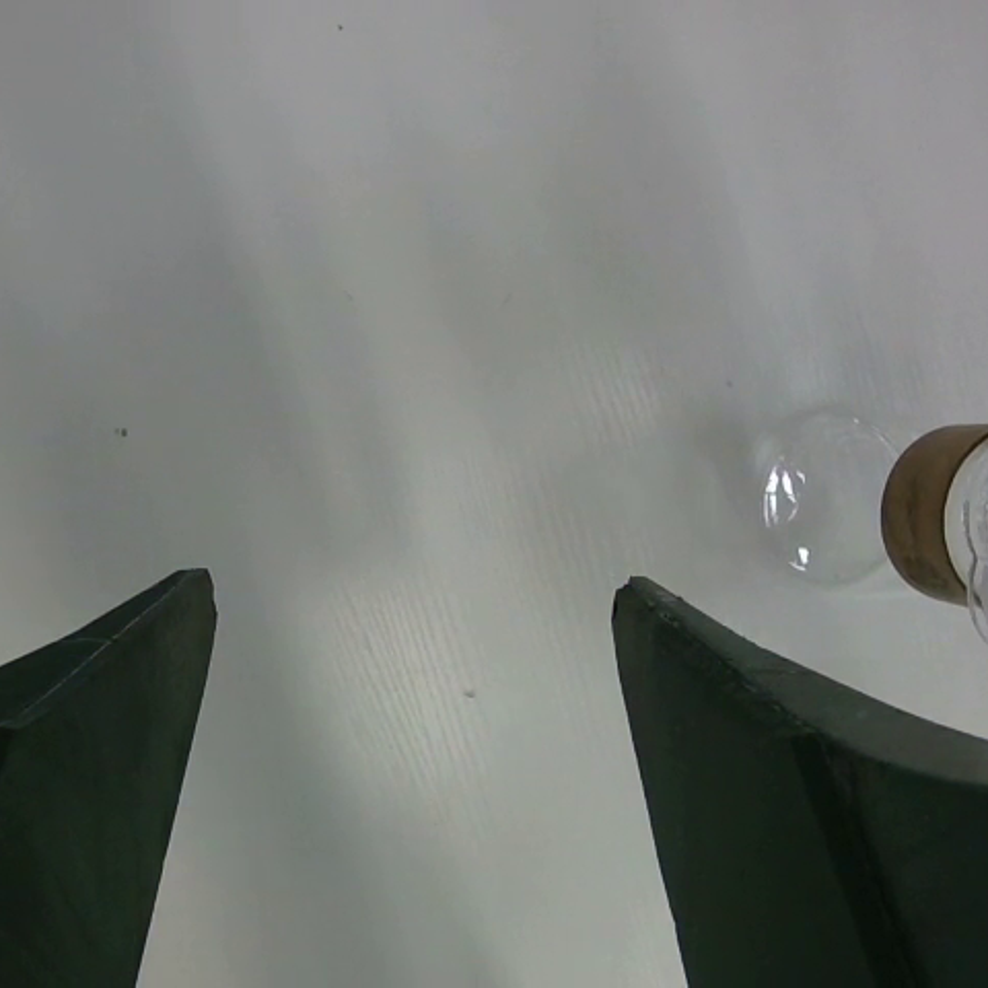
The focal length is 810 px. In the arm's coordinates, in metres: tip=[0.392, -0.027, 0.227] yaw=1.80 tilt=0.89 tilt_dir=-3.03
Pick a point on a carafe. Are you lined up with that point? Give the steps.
Carafe: pixel (939, 513)
Spot straight below the gripper: (354, 543)
Offset right in the image ≈ 0.199 m
Offset up in the image ≈ 0.012 m
Image right, in the arm's axes = (cos(yaw), sin(yaw)) = (cos(1.80), sin(1.80)) = (-0.227, 0.974)
Image up, in the arm's axes = (-sin(yaw), cos(yaw)) = (-0.974, -0.227)
Move = offset right · image right + offset up · image up = 0.199 · (-0.227, 0.974) + 0.012 · (-0.974, -0.227) = (-0.057, 0.191) m
New position = tip + move = (0.392, -0.027) + (-0.057, 0.191) = (0.335, 0.164) m
Distance to move = √((-0.057)² + 0.191²) = 0.199 m
Lined up (within 0.02 m)? 0.199 ≥ 0.02, so no
